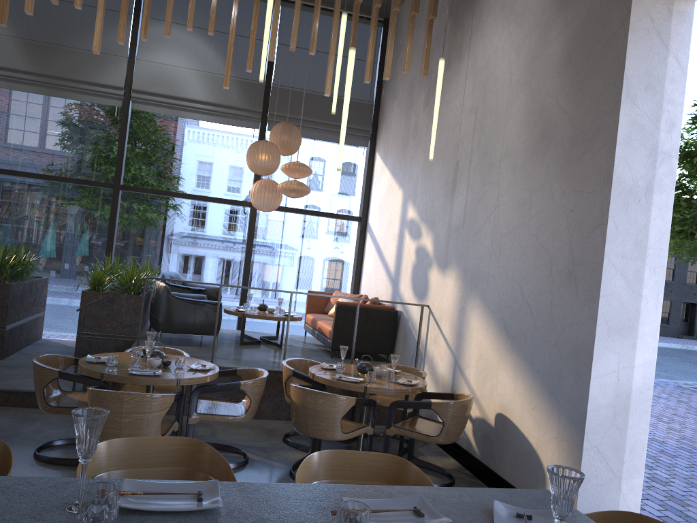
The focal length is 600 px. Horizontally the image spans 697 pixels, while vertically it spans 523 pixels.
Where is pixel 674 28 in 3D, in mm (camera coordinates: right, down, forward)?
(2228, -1590, 4128)

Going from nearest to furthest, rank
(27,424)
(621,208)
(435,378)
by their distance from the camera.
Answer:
(621,208)
(27,424)
(435,378)

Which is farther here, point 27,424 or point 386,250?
point 386,250

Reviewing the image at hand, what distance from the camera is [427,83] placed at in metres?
7.84

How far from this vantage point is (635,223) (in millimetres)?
4082

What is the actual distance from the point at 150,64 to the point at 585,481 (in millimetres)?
8212

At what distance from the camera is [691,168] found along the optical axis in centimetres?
1249

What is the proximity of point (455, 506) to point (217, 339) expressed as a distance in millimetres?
6136

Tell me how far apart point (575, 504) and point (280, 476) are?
7.27 feet

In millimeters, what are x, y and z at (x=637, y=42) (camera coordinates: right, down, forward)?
(1944, -1473, 4062)

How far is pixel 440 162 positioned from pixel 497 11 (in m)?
1.76

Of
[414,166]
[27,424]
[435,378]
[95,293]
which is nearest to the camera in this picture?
[27,424]

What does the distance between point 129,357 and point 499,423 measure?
10.4 feet

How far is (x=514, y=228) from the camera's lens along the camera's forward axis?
5237 millimetres

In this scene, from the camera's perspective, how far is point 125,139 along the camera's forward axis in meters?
9.09

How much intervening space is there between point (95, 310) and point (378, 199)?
4441mm

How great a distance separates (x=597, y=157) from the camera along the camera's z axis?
13.8ft

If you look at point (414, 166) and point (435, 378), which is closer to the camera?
point (435, 378)

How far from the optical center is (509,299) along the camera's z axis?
5.18 m

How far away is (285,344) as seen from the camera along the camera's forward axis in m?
6.56

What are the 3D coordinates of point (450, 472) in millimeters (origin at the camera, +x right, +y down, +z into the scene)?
(887, 1842, 5262)

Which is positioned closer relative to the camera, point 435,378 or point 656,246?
point 656,246

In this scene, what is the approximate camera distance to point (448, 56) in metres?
7.22
